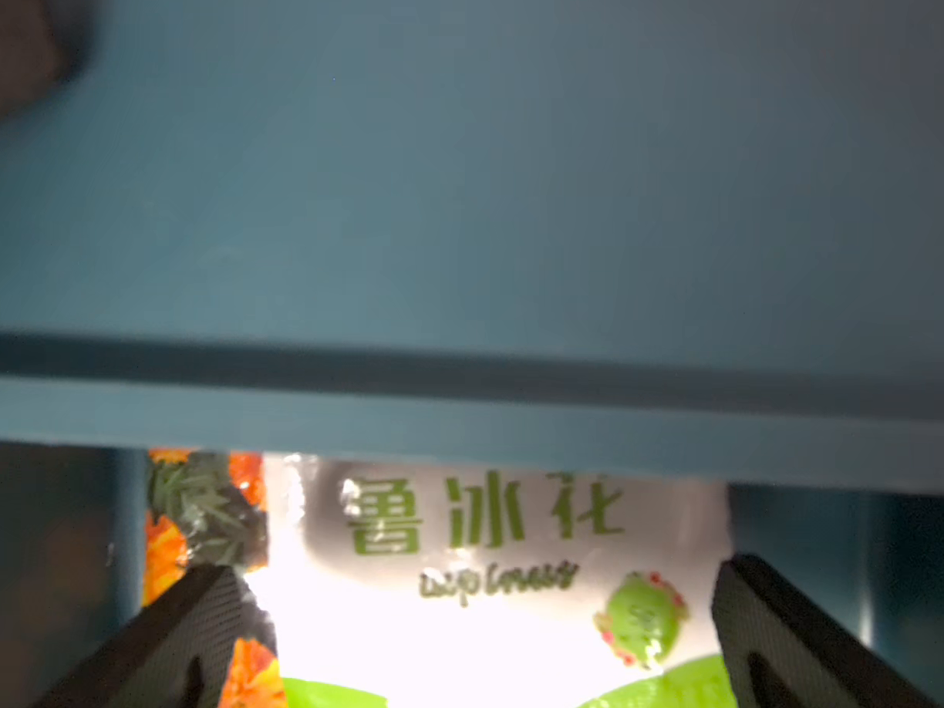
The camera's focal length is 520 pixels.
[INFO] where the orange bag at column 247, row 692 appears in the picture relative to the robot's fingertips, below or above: Below
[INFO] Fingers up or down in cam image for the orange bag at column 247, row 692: Down
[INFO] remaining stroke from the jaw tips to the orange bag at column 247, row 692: 0.4 inches
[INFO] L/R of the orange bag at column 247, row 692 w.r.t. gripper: Left
